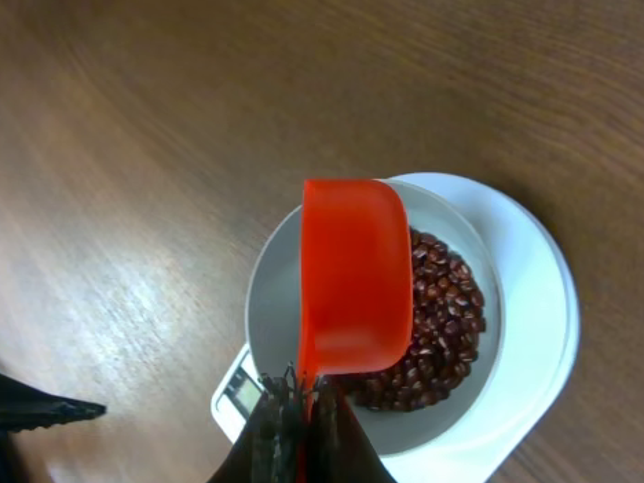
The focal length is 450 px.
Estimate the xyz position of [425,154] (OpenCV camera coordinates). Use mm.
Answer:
(66, -56, 288)

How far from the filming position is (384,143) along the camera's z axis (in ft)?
0.996

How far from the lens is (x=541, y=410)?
21.3 centimetres

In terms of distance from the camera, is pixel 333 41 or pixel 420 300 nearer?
pixel 420 300

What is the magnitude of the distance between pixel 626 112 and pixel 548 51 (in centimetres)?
5.8

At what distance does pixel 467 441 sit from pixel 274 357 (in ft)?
0.329

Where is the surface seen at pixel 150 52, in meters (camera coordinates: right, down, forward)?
(-0.174, -0.191, 0.445)

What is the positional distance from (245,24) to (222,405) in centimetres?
31.6

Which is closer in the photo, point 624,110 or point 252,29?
point 624,110

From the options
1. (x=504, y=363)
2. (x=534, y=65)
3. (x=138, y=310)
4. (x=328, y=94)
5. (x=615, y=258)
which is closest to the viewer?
(x=504, y=363)

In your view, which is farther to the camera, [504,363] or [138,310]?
[138,310]

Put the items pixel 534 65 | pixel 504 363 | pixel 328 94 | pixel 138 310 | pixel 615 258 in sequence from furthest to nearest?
pixel 138 310 → pixel 328 94 → pixel 534 65 → pixel 615 258 → pixel 504 363

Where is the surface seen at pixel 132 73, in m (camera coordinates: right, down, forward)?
(-0.196, -0.173, 0.453)

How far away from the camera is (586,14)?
261 mm

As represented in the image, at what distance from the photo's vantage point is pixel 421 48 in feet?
1.002

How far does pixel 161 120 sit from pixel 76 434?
0.293 metres

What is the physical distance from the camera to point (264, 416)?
0.073 m

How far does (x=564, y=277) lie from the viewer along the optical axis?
212mm

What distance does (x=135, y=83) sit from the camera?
0.447m

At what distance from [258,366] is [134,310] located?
0.215 metres

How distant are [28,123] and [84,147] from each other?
134 mm

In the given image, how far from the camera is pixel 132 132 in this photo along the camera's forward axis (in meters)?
0.433

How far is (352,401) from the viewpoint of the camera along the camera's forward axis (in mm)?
228
